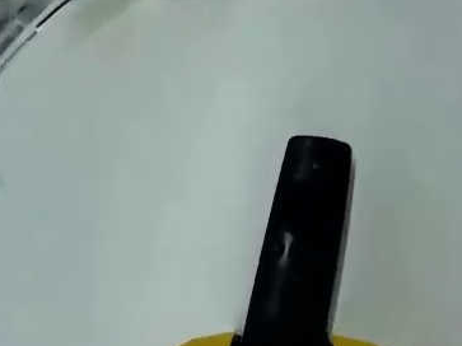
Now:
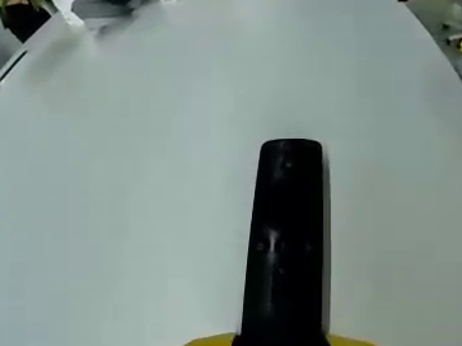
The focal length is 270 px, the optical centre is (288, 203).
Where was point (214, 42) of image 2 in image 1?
[330, 22]
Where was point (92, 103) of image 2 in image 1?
[180, 58]
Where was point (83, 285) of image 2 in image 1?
[192, 285]
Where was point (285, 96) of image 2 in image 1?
[421, 101]
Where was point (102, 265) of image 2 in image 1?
[225, 262]
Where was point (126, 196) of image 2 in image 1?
[257, 179]
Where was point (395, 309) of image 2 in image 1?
out of view
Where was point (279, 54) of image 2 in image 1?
[404, 53]
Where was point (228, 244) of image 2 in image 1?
[389, 250]
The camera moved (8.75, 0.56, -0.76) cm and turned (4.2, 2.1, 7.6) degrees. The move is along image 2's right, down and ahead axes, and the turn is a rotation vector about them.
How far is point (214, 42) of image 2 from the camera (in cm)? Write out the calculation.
Match in image 1: (330, 22)
Lens distortion: too large to triangulate
Depth ≈ 23.8 cm
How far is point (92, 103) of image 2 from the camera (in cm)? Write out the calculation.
Match in image 1: (180, 58)
Lens distortion: too large to triangulate
Depth ≈ 21.2 cm
